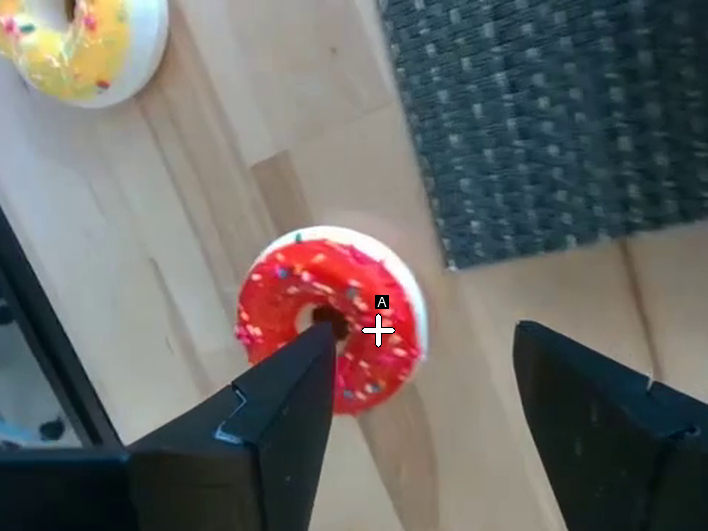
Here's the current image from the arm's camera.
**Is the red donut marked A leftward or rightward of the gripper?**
Left.

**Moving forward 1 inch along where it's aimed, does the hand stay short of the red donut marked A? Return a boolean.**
False

